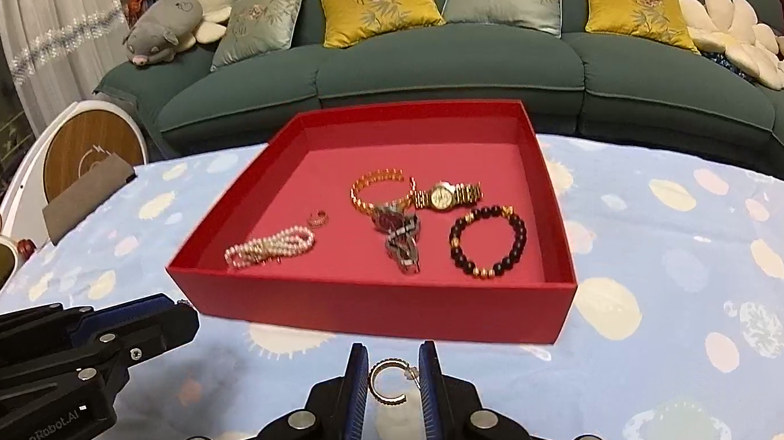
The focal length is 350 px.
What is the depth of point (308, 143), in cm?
37.9
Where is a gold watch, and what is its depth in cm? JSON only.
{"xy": [447, 195], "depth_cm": 26.8}
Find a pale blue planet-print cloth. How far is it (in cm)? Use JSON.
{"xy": [688, 343], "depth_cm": 15.1}
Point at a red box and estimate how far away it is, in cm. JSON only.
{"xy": [348, 286], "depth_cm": 16.7}
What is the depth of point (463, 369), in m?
0.175
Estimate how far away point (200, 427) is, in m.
0.167
